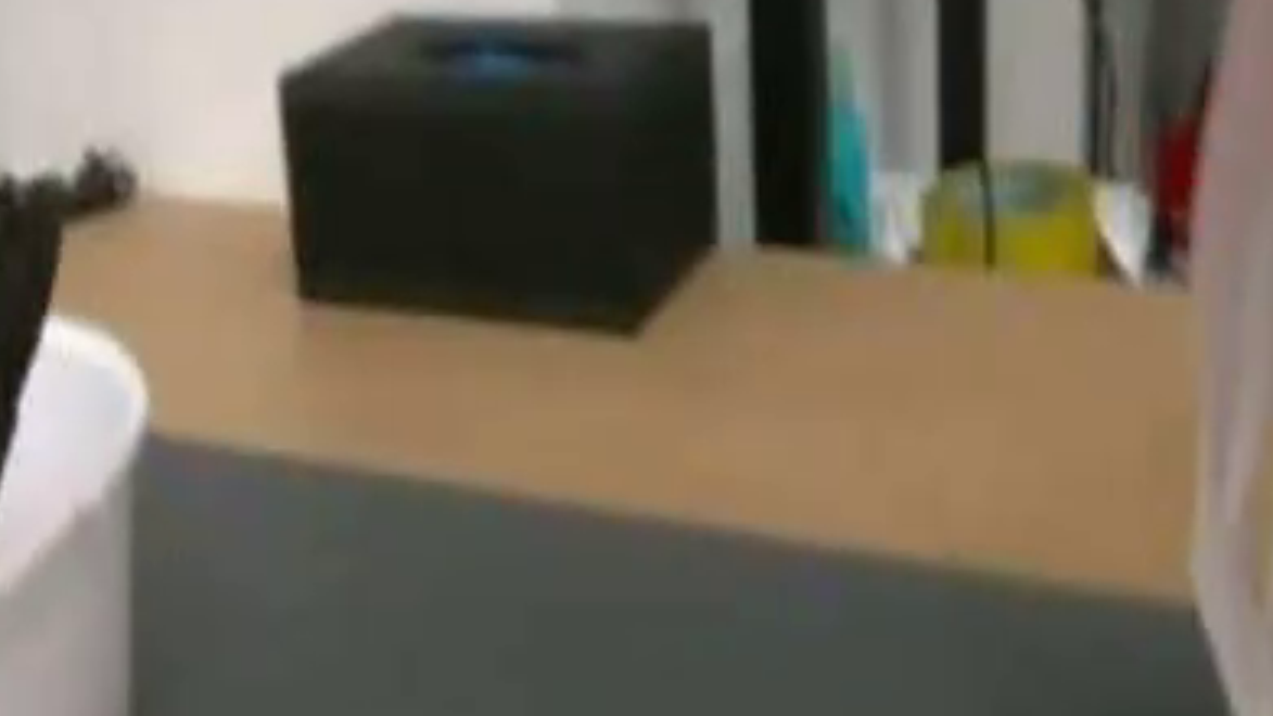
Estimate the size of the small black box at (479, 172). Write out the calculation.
True span ≈ 22.6 cm
Edges: (289, 168), (715, 178)
Span in the image = √((715 − 289)² + (178 − 168)²) = 426 px
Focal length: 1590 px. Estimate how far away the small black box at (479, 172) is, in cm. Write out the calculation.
Distance = focal length × true span / span in the image = 1590 × 22.6 / 426 = 84.4 cm
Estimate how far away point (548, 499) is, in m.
0.64
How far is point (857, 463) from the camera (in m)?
0.65
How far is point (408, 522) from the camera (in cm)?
63.8
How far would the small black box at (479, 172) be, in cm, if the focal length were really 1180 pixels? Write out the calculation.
Distance = focal length × true span / span in the image = 1180 × 22.6 / 426 = 62.6 cm
